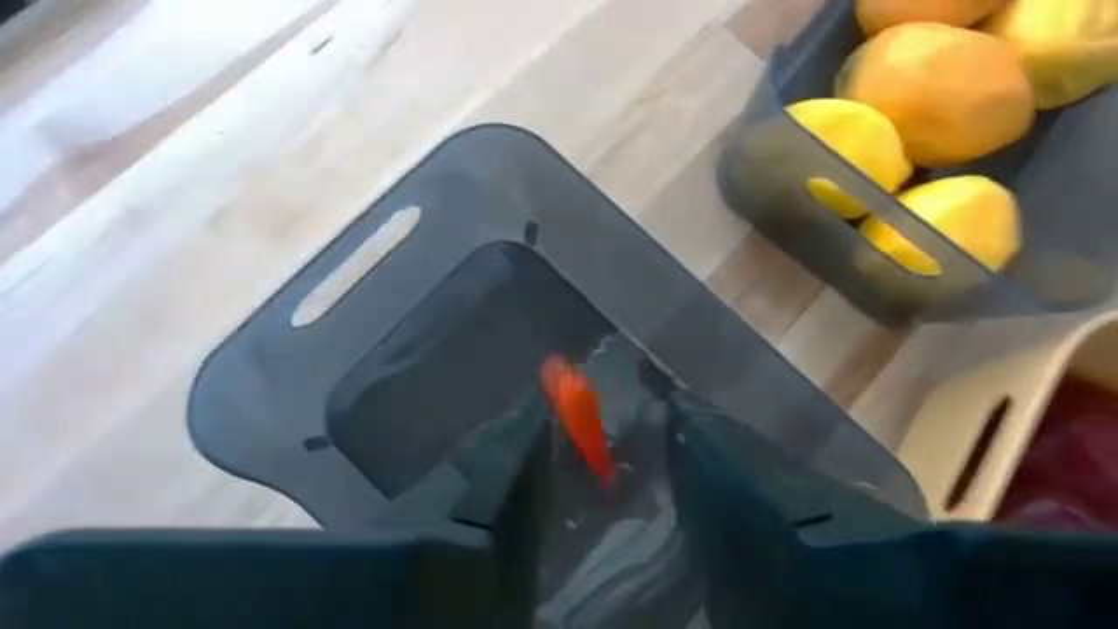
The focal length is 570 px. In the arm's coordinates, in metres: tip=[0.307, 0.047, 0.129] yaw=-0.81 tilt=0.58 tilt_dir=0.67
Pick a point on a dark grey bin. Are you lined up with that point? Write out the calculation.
Dark grey bin: at (523, 332)
Spot straight below the gripper: (567, 436)
Gap right in the picture ≈ -0.020 m
Gap up in the picture ≈ 0.045 m
Picture right, in the arm's axes = (cos(yaw), sin(yaw)) = (cos(-0.81), sin(-0.81)) = (0.689, -0.724)
Picture up, in the arm's axes = (-sin(yaw), cos(yaw)) = (0.724, 0.689)
Move = gap right × picture right + gap up × picture up = -0.020 × (0.689, -0.724) + 0.045 × (0.724, 0.689) = (0.019, 0.045) m
Goal = tip + move = (0.307, 0.047) + (0.019, 0.045) = (0.326, 0.092) m
Length of the move = √(0.019² + 0.045²) = 0.049 m
Lined up (within 0.02 m)? 0.049 ≥ 0.02, so no
